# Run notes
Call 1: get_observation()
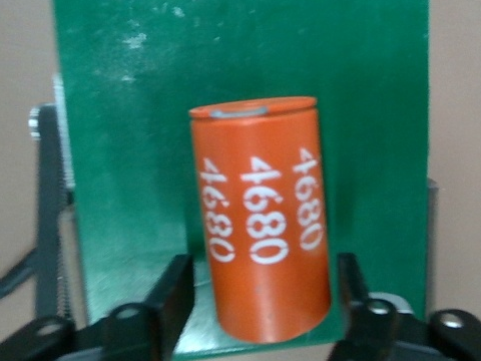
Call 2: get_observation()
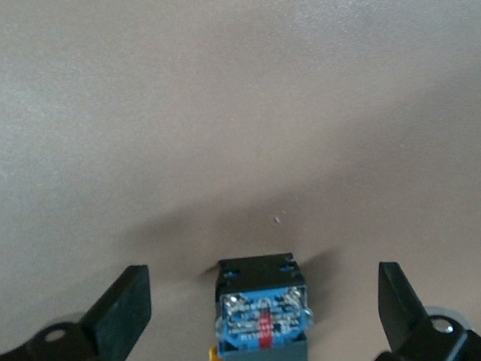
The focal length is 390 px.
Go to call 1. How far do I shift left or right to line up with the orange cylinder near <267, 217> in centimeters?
0.3 to the right
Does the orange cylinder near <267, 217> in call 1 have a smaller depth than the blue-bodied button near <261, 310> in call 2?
yes
